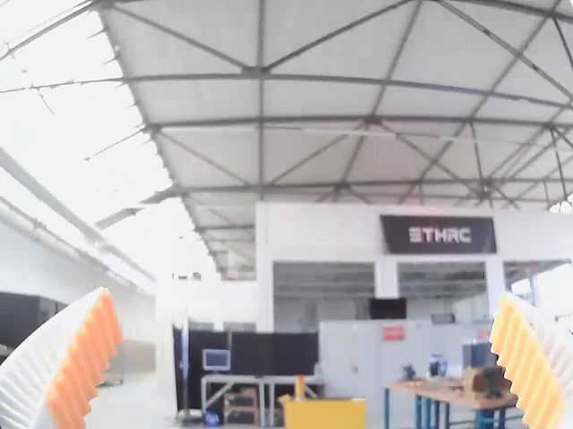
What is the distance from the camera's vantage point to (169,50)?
110.29 inches

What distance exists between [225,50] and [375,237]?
9.205ft

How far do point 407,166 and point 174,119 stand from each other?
7.519 feet

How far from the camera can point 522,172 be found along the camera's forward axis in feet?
15.560

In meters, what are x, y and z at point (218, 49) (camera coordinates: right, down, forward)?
(-0.561, -1.075, 2.845)

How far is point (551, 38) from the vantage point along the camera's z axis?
2621 millimetres

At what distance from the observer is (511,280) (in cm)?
499.3

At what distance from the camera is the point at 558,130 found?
380.5 centimetres

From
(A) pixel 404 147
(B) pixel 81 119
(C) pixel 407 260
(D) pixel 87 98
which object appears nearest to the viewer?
(D) pixel 87 98

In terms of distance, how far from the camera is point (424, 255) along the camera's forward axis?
4960mm

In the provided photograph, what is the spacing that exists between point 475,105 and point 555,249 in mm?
2256

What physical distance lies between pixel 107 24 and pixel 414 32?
184.8cm

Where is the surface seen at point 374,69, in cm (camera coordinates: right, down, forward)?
(43.8, -102.8, 313.6)

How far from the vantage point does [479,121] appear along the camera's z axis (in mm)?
3801

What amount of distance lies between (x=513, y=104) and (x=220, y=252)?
167.10 inches

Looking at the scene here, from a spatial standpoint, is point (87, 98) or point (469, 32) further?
point (87, 98)

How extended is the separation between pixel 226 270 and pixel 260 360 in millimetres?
1906

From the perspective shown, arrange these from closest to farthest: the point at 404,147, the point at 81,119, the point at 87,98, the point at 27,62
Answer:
1. the point at 27,62
2. the point at 87,98
3. the point at 81,119
4. the point at 404,147

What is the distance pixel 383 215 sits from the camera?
515.2 cm

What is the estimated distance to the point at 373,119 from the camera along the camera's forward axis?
12.503 ft

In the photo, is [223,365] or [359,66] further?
[223,365]

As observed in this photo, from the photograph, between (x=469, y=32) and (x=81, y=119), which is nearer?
(x=469, y=32)

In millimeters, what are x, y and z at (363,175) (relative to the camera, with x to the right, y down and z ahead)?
(544, -480, 4943)
